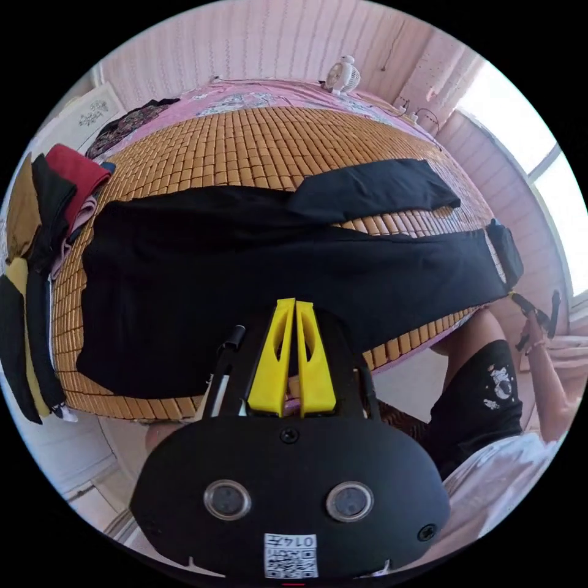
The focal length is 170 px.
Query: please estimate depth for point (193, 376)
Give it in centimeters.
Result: About 18.3 cm from the camera.
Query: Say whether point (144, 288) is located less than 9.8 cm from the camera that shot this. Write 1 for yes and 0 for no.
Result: 0
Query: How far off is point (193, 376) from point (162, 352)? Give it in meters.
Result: Just about 0.054 m.
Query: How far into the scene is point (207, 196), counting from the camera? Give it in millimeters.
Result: Roughly 237 mm from the viewpoint.
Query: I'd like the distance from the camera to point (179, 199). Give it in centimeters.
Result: The camera is 22.9 cm from point (179, 199).
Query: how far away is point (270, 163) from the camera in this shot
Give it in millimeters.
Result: It's 296 mm away.
